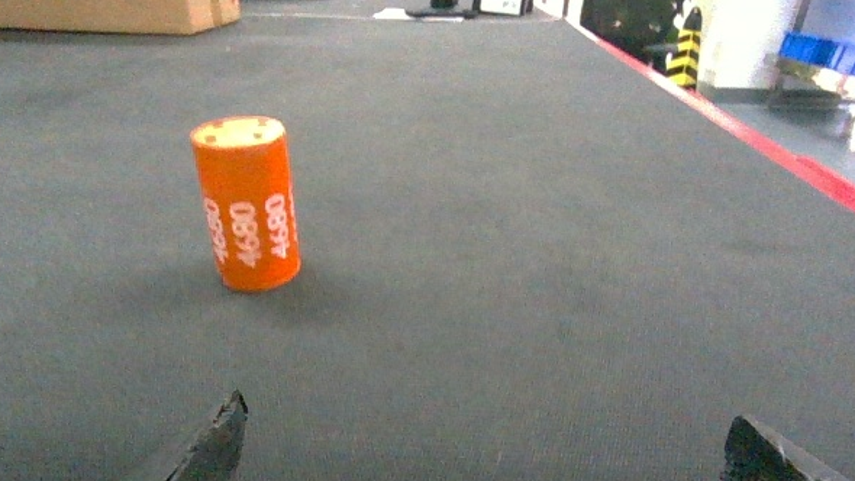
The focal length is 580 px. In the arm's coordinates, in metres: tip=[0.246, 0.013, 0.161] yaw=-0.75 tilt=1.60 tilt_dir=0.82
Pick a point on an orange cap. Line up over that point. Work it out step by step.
Orange cap: pixel (247, 205)
Going straight down, the gripper lands: below the image
Error right in the image ≈ -0.094 m
Error up in the image ≈ 0.196 m
Image right, in the arm's axes = (cos(yaw), sin(yaw)) = (cos(-0.75), sin(-0.75)) = (0.732, -0.682)
Image up, in the arm's axes = (-sin(yaw), cos(yaw)) = (0.682, 0.732)
Move = error right * image right + error up * image up = -0.094 * (0.732, -0.682) + 0.196 * (0.682, 0.732) = (0.065, 0.208) m
New position = tip + move = (0.246, 0.013) + (0.065, 0.208) = (0.311, 0.221) m
Distance to move = sqrt(0.065^2 + 0.208^2) = 0.218 m
Lined up before the move (within 0.02 m)? 0.218 >= 0.02, so no
